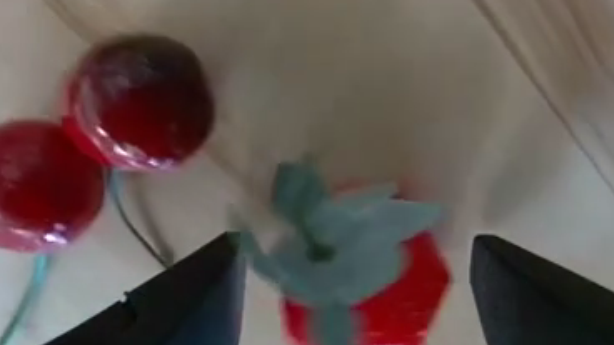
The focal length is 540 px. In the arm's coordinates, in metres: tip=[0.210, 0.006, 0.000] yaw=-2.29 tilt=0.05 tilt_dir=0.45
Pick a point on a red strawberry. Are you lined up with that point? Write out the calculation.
Red strawberry: at (367, 280)
Spot straight below the gripper: (361, 256)
Offset right in the image ≈ 0.001 m
Offset up in the image ≈ -0.002 m
Image right, in the arm's axes = (cos(yaw), sin(yaw)) = (cos(-2.29), sin(-2.29)) = (-0.659, -0.752)
Image up, in the arm's axes = (-sin(yaw), cos(yaw)) = (0.752, -0.659)
Move = offset right × image right + offset up × image up = 0.001 × (-0.659, -0.752) + (-0.002) × (0.752, -0.659) = (-0.002, 0.001) m
Target = tip + move = (0.210, 0.006) + (-0.002, 0.001) = (0.208, 0.007) m
Distance to move = √((-0.002)² + 0.001²) = 0.002 m
Lined up (within 0.02 m)? 0.002 < 0.02, so yes
